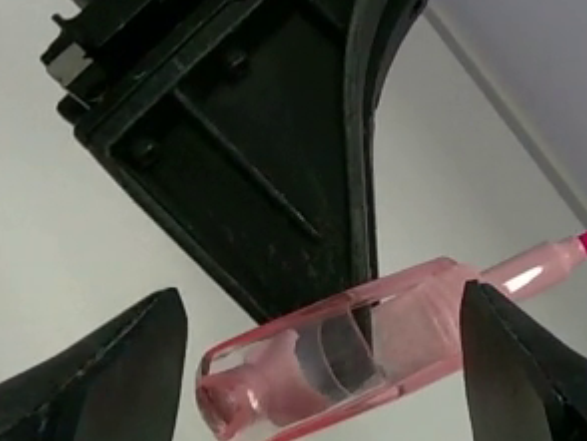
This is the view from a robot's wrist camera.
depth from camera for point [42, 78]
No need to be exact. approx. 57 cm
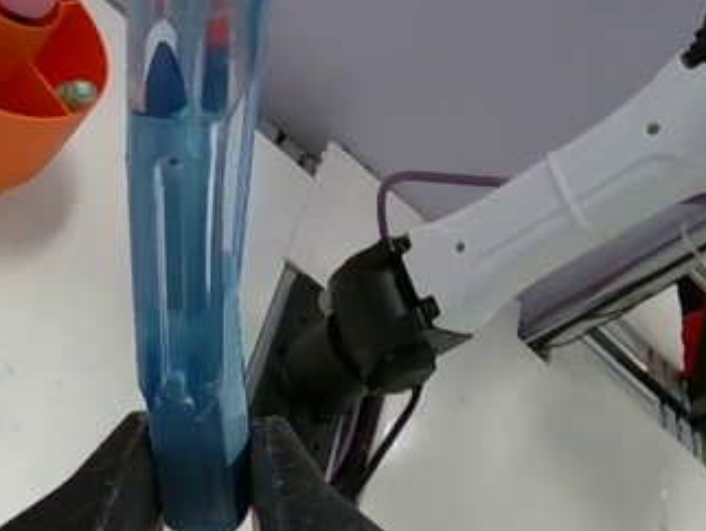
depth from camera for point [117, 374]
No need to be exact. approx. 52 cm
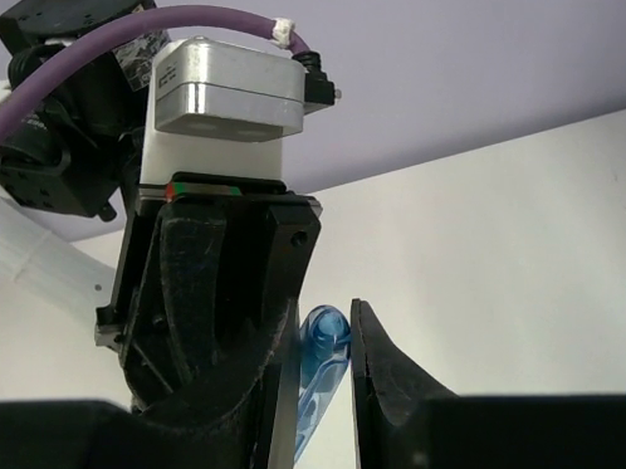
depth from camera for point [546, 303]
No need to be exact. approx. 55 cm
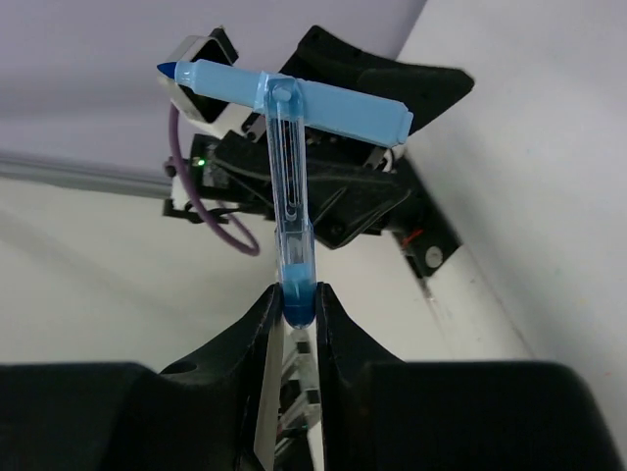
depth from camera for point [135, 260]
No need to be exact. approx. 95 cm
